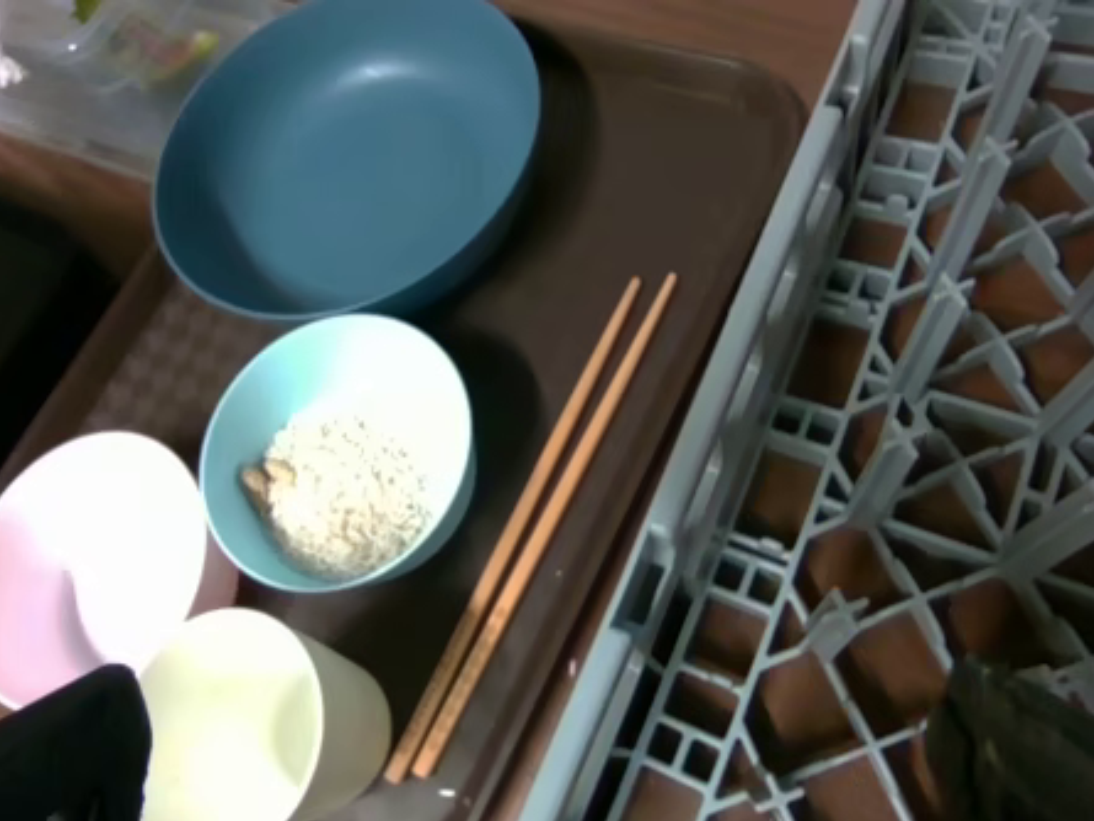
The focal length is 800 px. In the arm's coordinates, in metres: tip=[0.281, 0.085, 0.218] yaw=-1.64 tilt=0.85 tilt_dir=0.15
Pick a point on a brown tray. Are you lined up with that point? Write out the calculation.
Brown tray: at (672, 124)
Spot straight below the gripper: (668, 761)
Gap right in the picture ≈ 0.020 m
Gap up in the picture ≈ 0.297 m
Picture right, in the arm's axes = (cos(yaw), sin(yaw)) = (cos(-1.64), sin(-1.64)) = (-0.069, -0.998)
Picture up, in the arm's axes = (-sin(yaw), cos(yaw)) = (0.998, -0.069)
Move = gap right × picture right + gap up × picture up = 0.020 × (-0.069, -0.998) + 0.297 × (0.998, -0.069) = (0.295, -0.040) m
New position = tip + move = (0.281, 0.085) + (0.295, -0.040) = (0.576, 0.045) m
Length of the move = √(0.295² + (-0.040)²) = 0.298 m
Lined up (within 0.02 m)? 0.298 ≥ 0.02, so no
